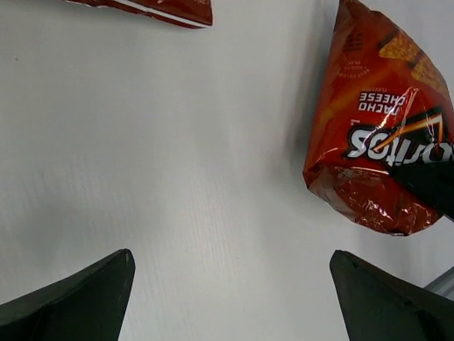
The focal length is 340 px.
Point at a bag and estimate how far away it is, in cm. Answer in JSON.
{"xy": [384, 113], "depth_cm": 27.9}
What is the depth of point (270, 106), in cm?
30.1
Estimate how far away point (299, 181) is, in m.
0.327
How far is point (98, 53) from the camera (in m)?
0.215
